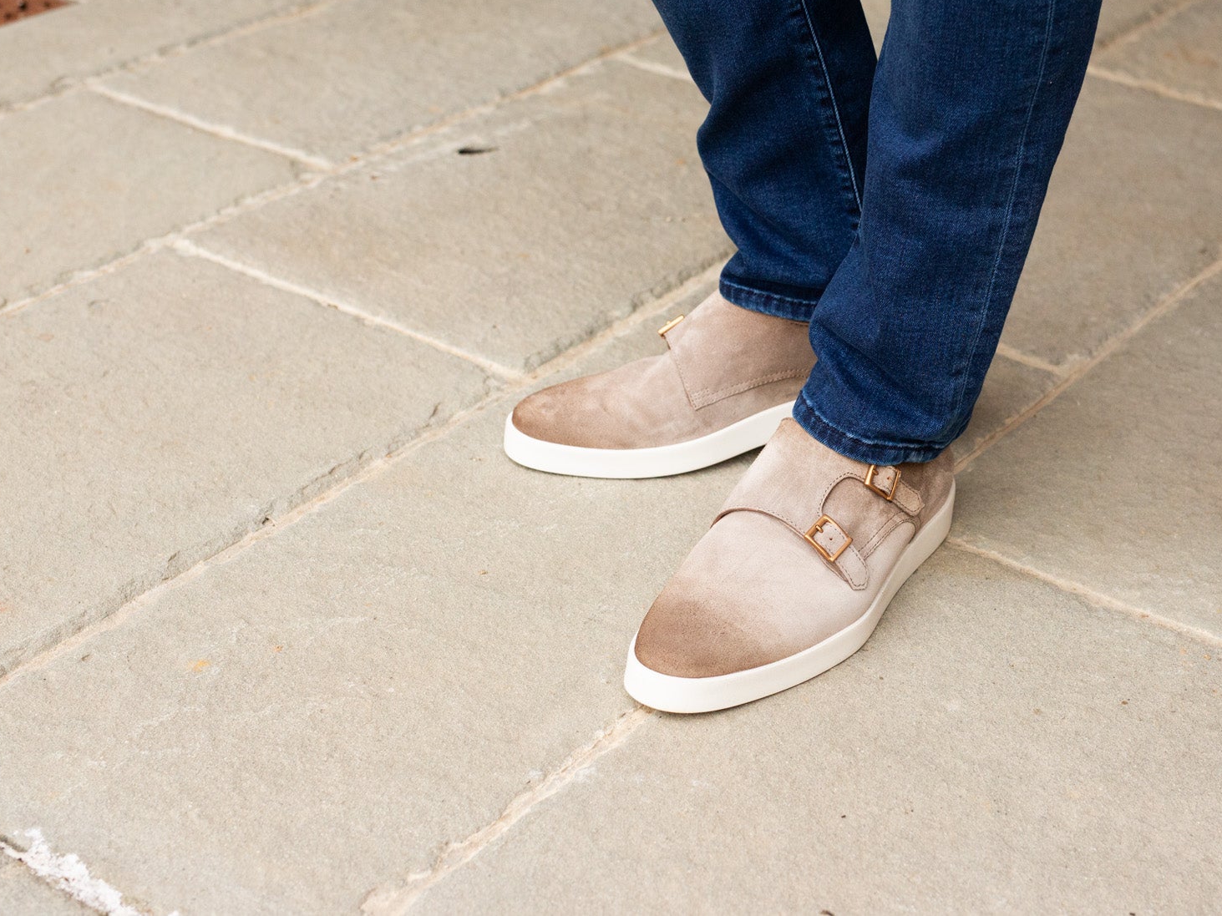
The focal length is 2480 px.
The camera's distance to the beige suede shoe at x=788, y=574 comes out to 1.57 metres.
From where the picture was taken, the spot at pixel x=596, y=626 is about 1.60 metres away.
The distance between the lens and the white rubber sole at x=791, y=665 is 1.54 metres.
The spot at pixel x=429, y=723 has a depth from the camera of 1.51 metres.
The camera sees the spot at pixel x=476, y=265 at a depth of 2.01 metres.
